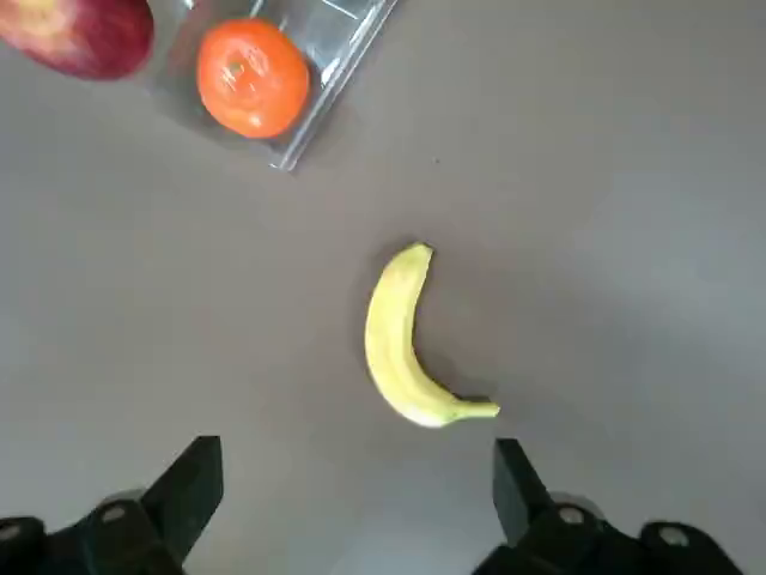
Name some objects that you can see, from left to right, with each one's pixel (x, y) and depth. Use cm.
- red apple: [103, 40]; 25.6 cm
- clear plastic container: [333, 35]; 36.0 cm
- yellow banana: [396, 373]; 40.9 cm

